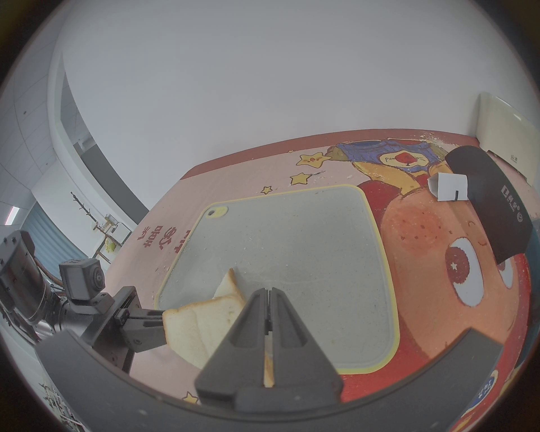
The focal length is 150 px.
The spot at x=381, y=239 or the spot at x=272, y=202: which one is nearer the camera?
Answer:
spot at x=381, y=239
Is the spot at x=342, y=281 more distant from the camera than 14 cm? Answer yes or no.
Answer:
No.
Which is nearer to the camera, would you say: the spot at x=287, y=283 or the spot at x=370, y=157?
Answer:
spot at x=287, y=283
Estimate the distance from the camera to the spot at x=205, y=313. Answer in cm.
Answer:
9.1
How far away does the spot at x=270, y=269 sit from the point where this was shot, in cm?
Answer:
14.0
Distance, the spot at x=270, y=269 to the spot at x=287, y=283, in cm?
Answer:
2.3
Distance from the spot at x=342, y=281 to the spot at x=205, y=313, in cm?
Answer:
11.2
